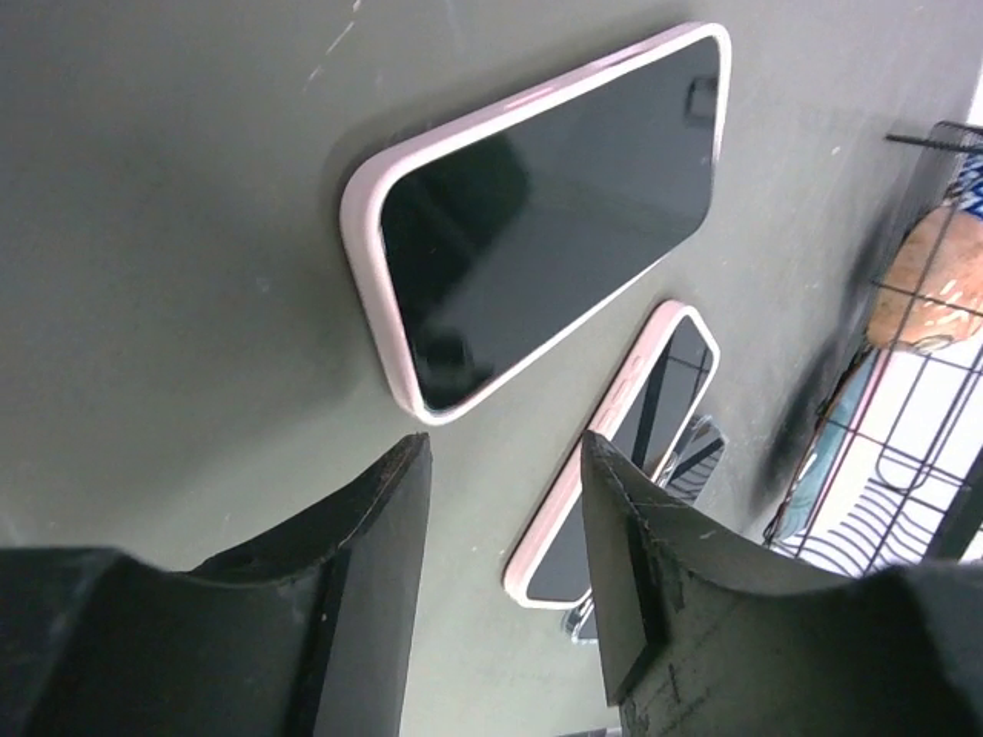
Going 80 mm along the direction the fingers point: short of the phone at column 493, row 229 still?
No.

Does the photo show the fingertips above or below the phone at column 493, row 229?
Below.

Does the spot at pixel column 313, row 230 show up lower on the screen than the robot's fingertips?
No.

